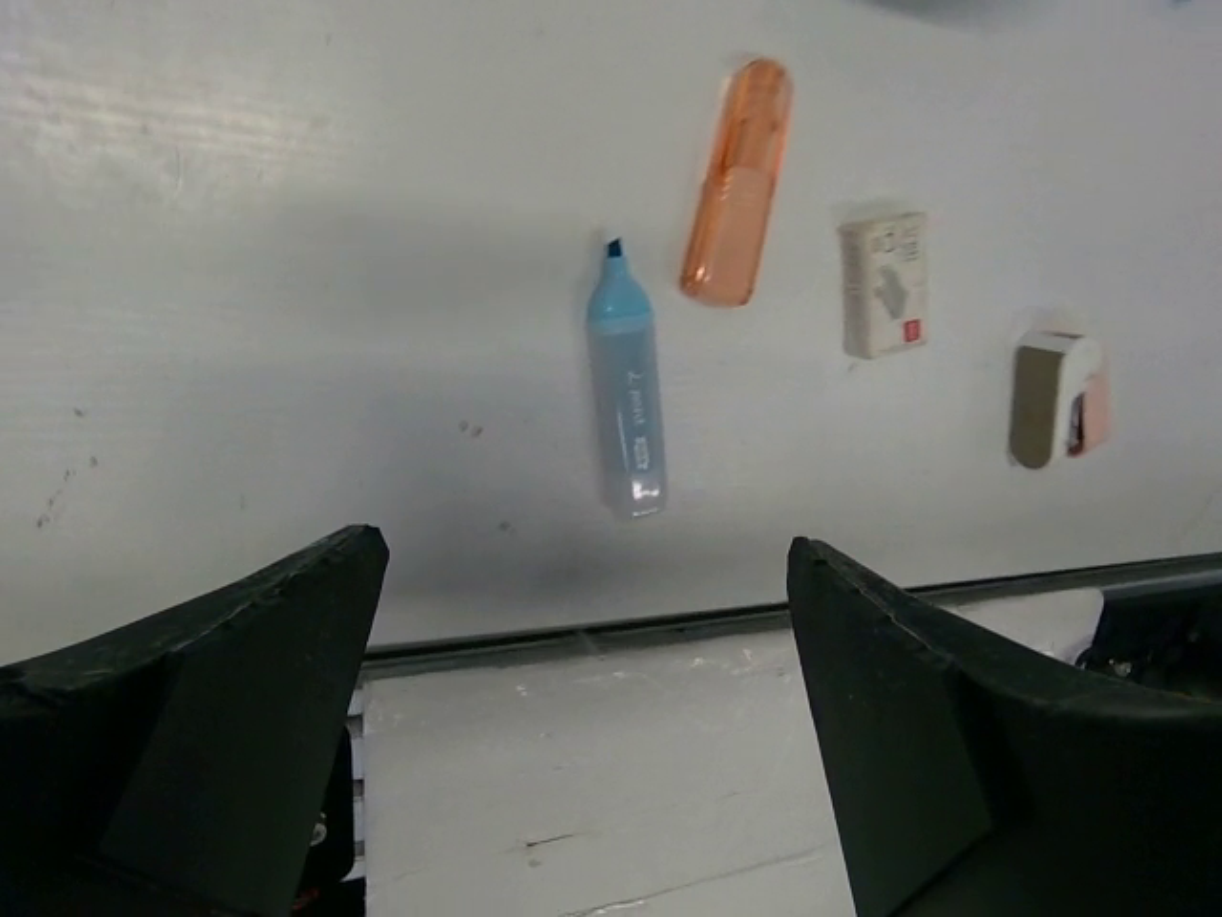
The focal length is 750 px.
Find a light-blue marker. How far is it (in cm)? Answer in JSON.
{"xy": [617, 316], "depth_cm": 26.2}
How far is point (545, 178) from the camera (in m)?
0.250
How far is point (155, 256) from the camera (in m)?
0.217
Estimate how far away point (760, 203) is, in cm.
26.9
